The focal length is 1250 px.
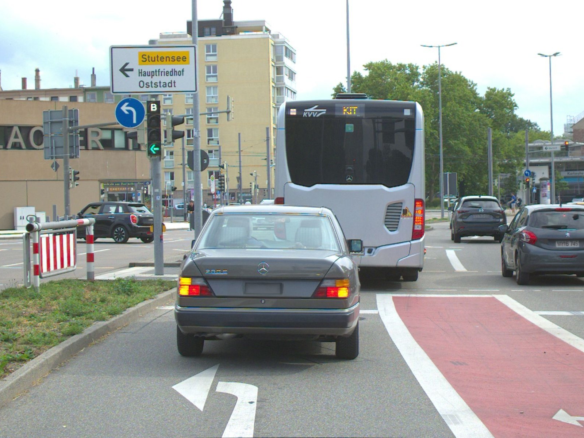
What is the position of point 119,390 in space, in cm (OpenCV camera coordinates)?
(-136, 135, 991)

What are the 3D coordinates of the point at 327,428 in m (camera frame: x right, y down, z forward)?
(0.23, 1.37, 8.23)

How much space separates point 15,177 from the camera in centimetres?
7211

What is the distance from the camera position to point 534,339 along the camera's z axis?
13662mm

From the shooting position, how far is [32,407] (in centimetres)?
896

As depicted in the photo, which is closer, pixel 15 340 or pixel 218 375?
pixel 218 375

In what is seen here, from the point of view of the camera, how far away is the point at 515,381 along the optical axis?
34.5 feet

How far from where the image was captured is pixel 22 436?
7975 millimetres

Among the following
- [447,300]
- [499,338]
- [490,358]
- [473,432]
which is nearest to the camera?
[473,432]

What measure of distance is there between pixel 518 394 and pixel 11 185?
6469cm

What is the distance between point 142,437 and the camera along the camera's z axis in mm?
8011

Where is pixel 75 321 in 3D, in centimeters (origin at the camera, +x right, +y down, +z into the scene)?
(-239, 112, 1375)

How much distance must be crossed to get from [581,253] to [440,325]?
7.09 metres

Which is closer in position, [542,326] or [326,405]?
[326,405]

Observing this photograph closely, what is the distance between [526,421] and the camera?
860 cm

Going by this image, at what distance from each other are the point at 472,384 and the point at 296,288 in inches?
65.0

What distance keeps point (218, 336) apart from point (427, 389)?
179 centimetres

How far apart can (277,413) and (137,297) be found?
880 cm

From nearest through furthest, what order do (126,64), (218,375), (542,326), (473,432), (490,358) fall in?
(473,432)
(218,375)
(490,358)
(542,326)
(126,64)

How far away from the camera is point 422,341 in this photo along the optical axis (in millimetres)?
13455

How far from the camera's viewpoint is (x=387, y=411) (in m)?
9.10

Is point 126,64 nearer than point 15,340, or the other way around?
point 15,340

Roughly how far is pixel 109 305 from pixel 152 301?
679mm
